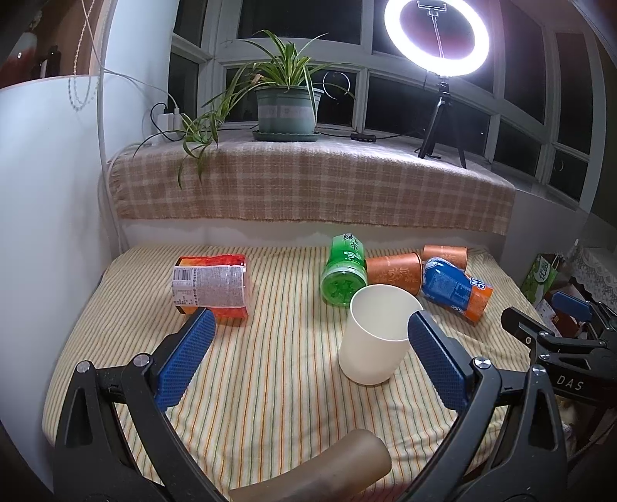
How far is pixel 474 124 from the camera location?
1036mm

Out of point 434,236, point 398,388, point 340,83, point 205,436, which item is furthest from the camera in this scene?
point 340,83

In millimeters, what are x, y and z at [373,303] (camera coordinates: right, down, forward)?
(67, 62, 239)

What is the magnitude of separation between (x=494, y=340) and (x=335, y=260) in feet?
0.96

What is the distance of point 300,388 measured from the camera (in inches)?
8.72

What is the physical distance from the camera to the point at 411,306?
22.0 centimetres

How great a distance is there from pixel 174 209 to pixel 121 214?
14.9 cm

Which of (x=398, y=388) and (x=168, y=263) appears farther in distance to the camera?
(x=168, y=263)

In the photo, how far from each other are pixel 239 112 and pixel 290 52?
77.9 centimetres

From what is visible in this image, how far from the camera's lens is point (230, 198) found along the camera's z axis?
1.321 feet

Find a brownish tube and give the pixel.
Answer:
(339,475)

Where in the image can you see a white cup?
(376, 336)

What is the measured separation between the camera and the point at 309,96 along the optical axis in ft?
1.35

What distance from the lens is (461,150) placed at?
1.410 feet

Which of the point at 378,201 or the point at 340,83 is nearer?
the point at 378,201

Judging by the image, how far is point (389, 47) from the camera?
815 mm

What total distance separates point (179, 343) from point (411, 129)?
1.32 metres

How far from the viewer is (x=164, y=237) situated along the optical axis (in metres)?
0.44

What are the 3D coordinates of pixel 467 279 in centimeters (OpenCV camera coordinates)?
(24.5, 5.4, 30.4)
